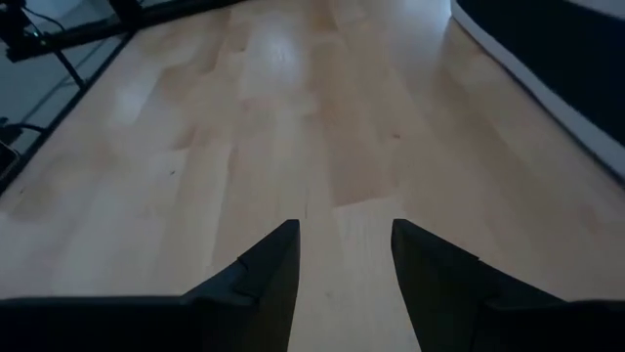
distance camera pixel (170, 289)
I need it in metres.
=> 0.204 m
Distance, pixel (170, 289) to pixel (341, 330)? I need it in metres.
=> 0.115 m
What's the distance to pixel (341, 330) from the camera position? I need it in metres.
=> 0.166 m
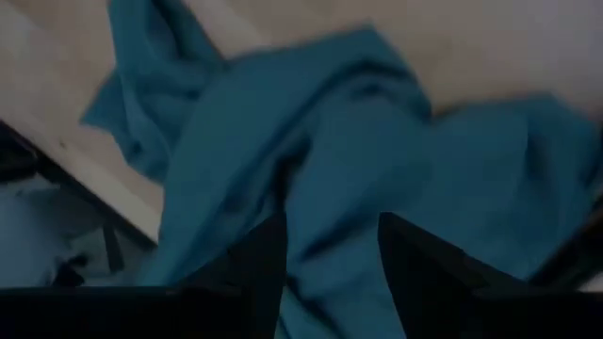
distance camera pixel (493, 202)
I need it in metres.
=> 0.181 m
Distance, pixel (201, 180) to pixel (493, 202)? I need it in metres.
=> 0.177 m
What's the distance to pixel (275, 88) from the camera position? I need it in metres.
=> 0.196 m
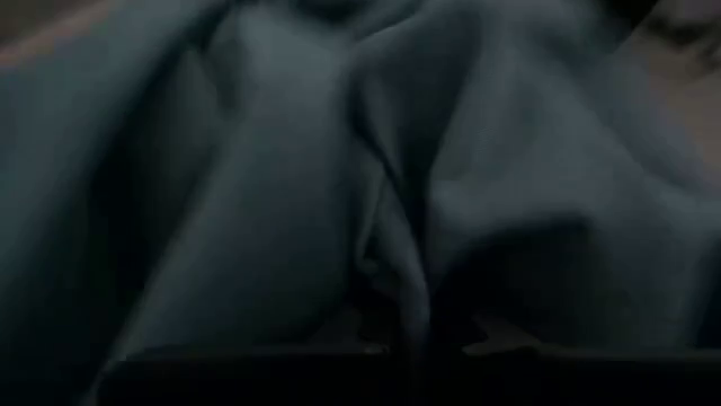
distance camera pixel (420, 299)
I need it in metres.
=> 0.077 m
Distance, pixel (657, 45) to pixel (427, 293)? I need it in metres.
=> 2.313 m
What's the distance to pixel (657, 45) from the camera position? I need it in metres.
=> 1.749 m
